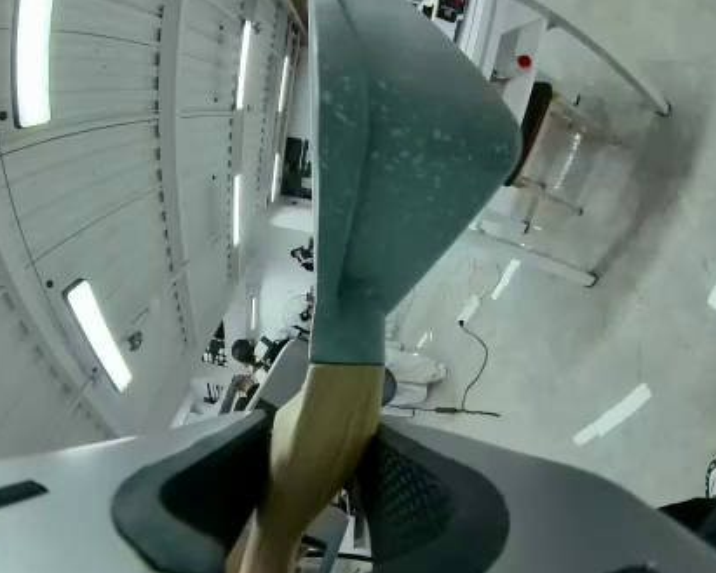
Question: Tell me if pixel x=183, y=101 is beyond 5 feet from the camera. (Y/N)
Answer: Y

Question: Give the depth of pixel x=493, y=277 relative to the camera. Report lengths in feet. No need to be exact. Write numbers in words.
Answer: five feet

Question: How much distance separates the camera from pixel x=124, y=227? Report lengths in feet. No need to be exact. Write numbers in words.
Answer: six feet

Question: I need to know which of pixel x=190, y=134 and pixel x=126, y=114 is farther from the camera.
Answer: pixel x=190, y=134

